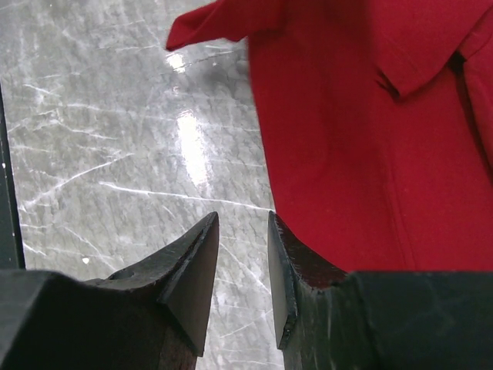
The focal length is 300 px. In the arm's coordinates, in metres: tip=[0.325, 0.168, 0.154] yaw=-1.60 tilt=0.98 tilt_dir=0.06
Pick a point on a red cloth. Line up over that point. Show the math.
Red cloth: at (379, 152)
Spot straight below the gripper: (269, 218)
Gap right in the picture ≈ 0.101 m
Gap up in the picture ≈ 0.059 m
Picture right, in the arm's axes = (cos(yaw), sin(yaw)) = (cos(-1.60), sin(-1.60)) = (-0.029, -1.000)
Picture up, in the arm's axes = (-sin(yaw), cos(yaw)) = (1.000, -0.029)
Move = gap right × picture right + gap up × picture up = 0.101 × (-0.029, -1.000) + 0.059 × (1.000, -0.029) = (0.056, -0.103) m
Target = tip + move = (0.325, 0.168) + (0.056, -0.103) = (0.381, 0.065) m
Length of the move = √(0.056² + (-0.103)²) = 0.117 m
Lined up before moving (within 0.02 m)? 0.117 ≥ 0.02, so no
